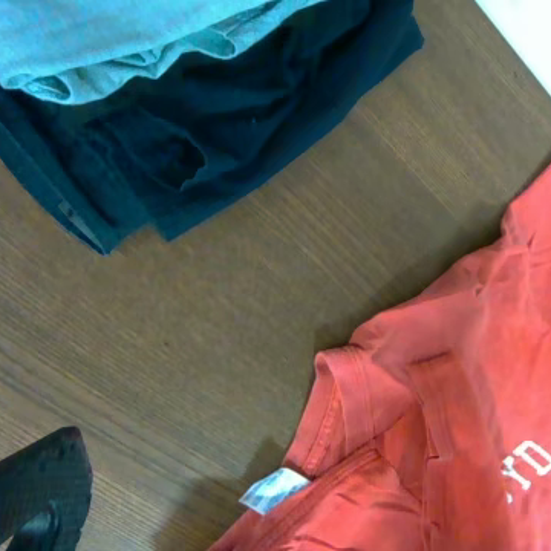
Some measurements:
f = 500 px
From the point of view of a person staring straight into this camera, is the pale grey-green garment located at (x=65, y=46) toward their left or right? Right.
To group a napkin with the pale grey-green garment located at (x=65, y=46), which side of the photo, left or right, should it be placed on? Left.
